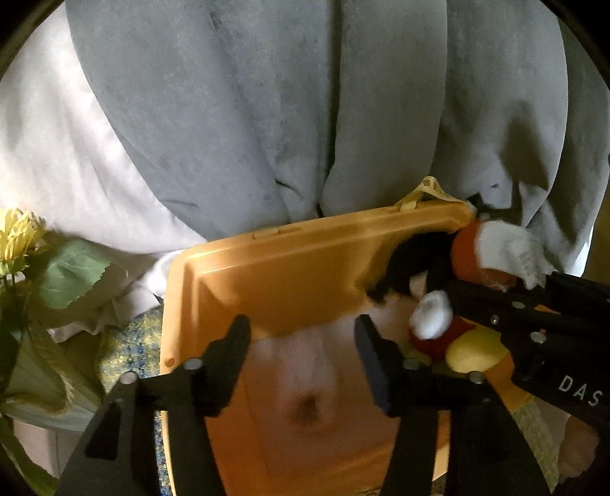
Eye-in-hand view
Input: Depth to the surface at (374, 203), please.
(1) 963 millimeters
(2) 217 millimeters
(3) 586 millimeters
(4) 357 millimeters
Output: 2
Input: What is the depth value of the surface at (342, 190)?
(1) 63 millimeters
(2) 209 millimeters
(3) 382 millimeters
(4) 114 millimeters
Output: 2
Input: What depth would a depth sensor at the camera report for the surface at (473, 289)?
(1) 90 millimeters
(2) 55 millimeters
Output: 1
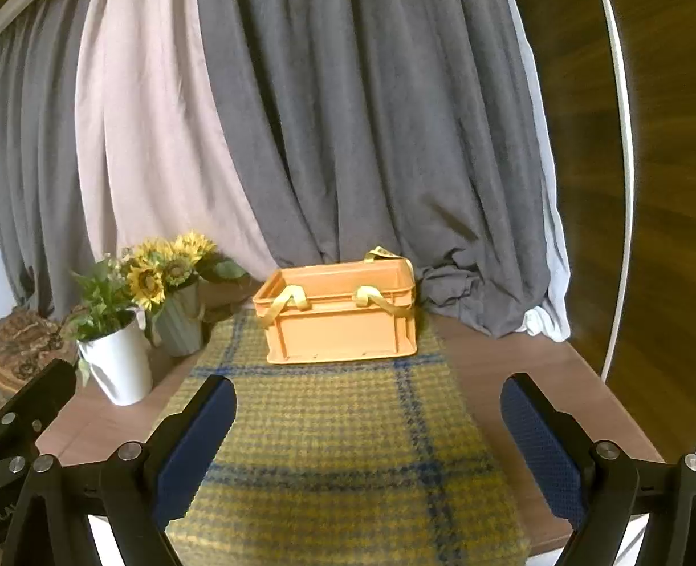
Input: Depth to the surface at (95, 112), please.
(1) 672 millimeters
(2) 1141 millimeters
Output: 1
Input: What is the depth value of the surface at (411, 405)?
(1) 335 millimeters
(2) 502 millimeters
Output: 2
Input: What depth would a depth sensor at the camera report for the surface at (141, 459)?
(1) 22 millimeters
(2) 111 millimeters
(3) 38 millimeters
(4) 65 millimeters
Output: 4
